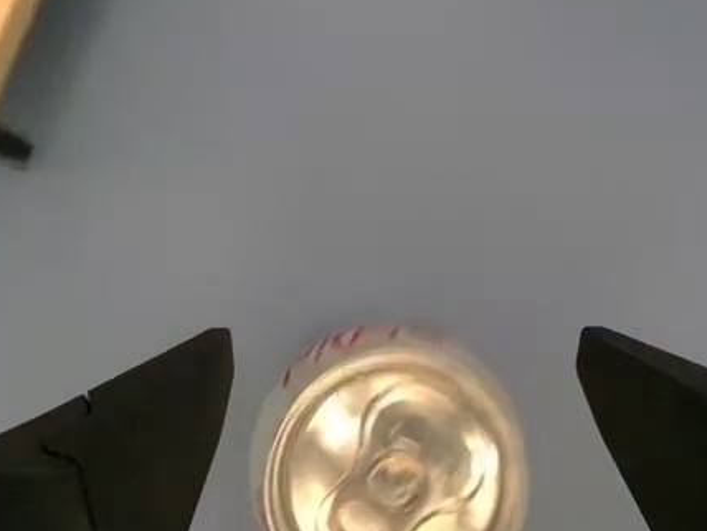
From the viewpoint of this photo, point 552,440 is 23.9 cm away.
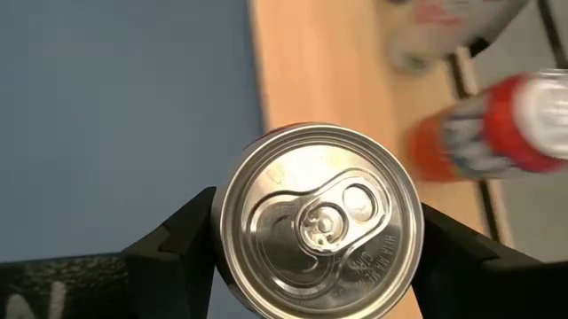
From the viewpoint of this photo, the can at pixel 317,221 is 7.6 cm away.
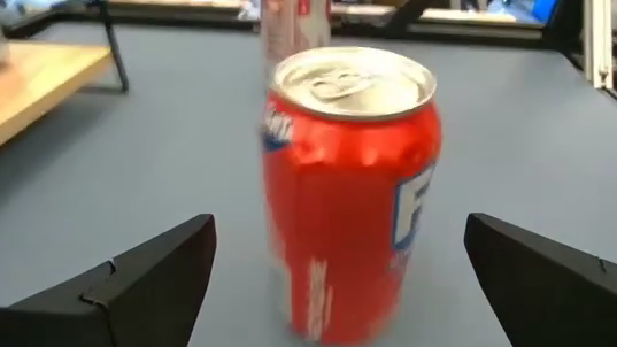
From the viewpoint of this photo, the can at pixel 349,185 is 11.5 cm away.
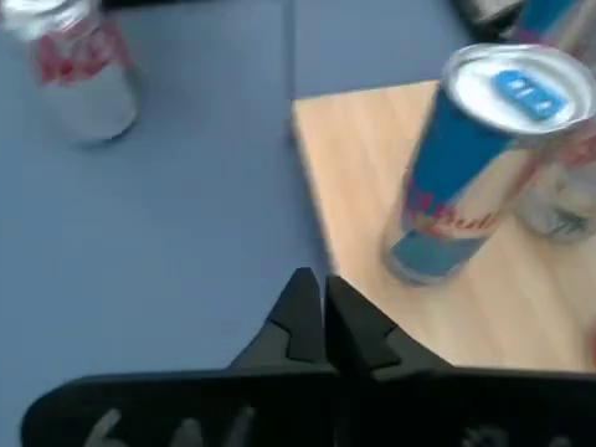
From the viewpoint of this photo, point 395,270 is 24.7 cm away.
